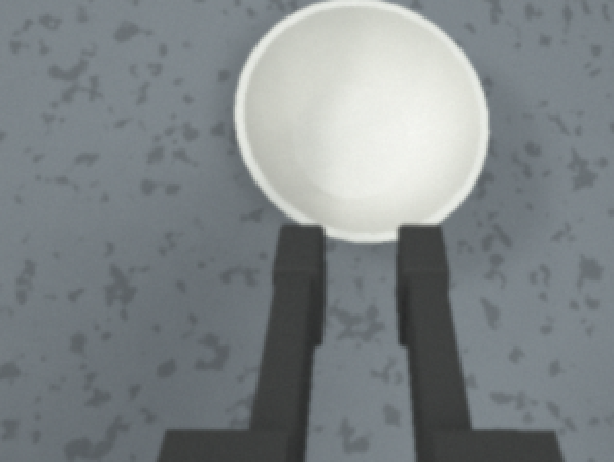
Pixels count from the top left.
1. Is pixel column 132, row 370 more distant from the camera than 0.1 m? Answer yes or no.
yes
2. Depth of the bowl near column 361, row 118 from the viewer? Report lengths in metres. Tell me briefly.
Roughly 0.273 m.
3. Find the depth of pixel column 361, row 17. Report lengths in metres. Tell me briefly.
Looks like 0.255 m.
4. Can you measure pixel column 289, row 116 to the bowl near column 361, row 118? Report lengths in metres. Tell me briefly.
Somewhere around 0.029 m.
